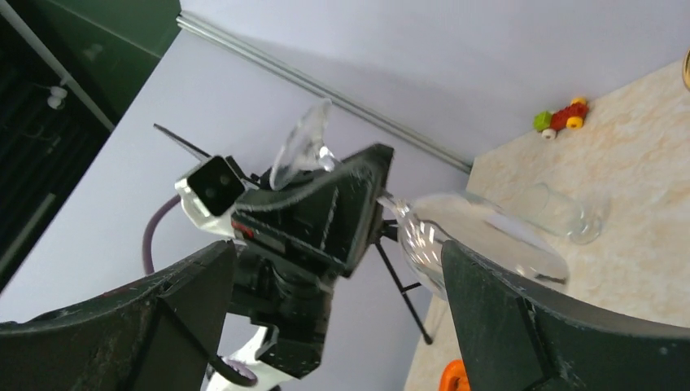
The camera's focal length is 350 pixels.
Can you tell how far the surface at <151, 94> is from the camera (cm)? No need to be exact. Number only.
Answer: 91
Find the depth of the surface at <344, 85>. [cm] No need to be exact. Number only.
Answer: 99
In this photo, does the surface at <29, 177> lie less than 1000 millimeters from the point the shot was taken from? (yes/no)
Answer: No.
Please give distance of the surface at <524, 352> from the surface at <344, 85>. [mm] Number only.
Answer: 974
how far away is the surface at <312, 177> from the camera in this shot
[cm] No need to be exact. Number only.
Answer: 25
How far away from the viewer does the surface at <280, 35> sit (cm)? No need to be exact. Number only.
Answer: 90
